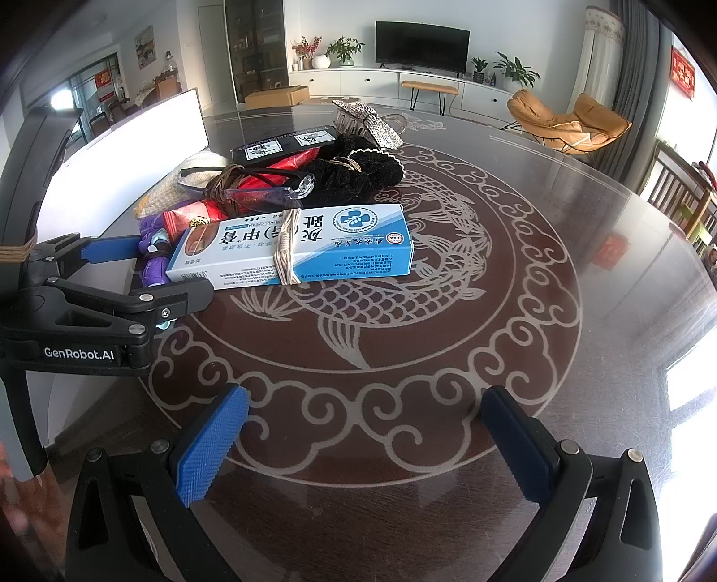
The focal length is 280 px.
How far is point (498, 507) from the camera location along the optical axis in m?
0.09

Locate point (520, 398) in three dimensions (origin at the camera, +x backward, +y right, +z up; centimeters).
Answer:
(-11.8, 7.7, -4.5)

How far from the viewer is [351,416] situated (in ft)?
0.38

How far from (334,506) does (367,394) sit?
0.05m

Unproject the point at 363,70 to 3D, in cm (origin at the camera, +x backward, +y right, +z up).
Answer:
(-196.2, -1.6, 228.2)

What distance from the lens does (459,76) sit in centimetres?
181.6

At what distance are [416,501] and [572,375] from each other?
0.11 meters

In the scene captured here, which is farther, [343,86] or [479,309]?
[343,86]

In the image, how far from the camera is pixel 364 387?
12.3cm

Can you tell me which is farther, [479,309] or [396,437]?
[479,309]

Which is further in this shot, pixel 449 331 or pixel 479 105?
pixel 479 105

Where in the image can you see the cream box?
[291, 251]

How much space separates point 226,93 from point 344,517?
434.6 centimetres

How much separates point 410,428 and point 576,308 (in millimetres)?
140

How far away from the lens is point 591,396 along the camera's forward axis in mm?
113

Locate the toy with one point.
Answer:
(155, 265)

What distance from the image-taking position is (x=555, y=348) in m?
0.13

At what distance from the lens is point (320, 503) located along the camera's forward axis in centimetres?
9.1

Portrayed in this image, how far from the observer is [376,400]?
0.392 ft
